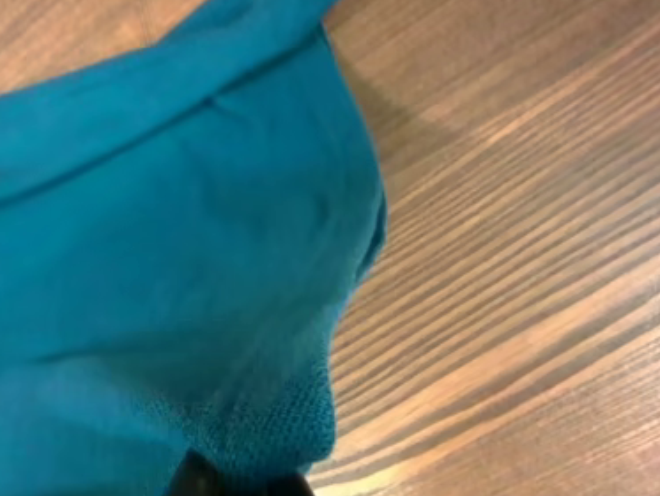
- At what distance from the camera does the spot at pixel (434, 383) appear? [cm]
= 36.8
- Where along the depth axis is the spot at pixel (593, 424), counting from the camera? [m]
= 0.355
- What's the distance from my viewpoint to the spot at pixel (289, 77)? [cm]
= 37.2
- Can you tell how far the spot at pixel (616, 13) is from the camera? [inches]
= 13.9
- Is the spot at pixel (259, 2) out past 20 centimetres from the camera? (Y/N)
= Y.
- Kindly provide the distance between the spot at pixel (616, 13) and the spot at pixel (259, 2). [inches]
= 8.1
